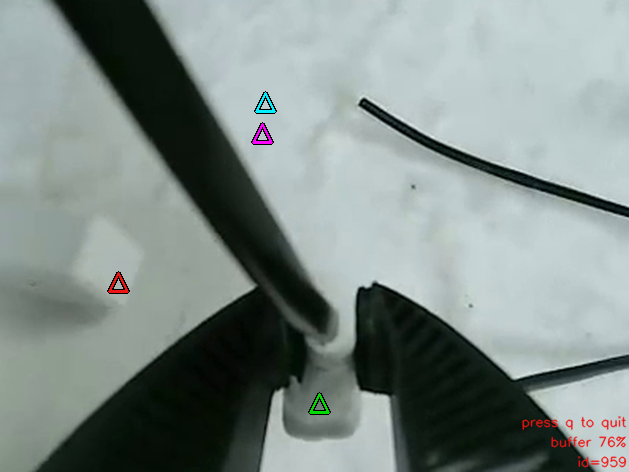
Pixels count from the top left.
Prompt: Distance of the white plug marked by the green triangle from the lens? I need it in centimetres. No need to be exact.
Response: 13 cm

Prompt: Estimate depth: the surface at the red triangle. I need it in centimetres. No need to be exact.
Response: 22 cm

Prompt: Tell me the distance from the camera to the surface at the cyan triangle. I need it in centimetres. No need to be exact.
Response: 24 cm

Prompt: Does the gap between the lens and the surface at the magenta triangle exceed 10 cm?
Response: Yes

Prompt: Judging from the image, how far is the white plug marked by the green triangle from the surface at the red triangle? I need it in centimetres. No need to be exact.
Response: 11 cm

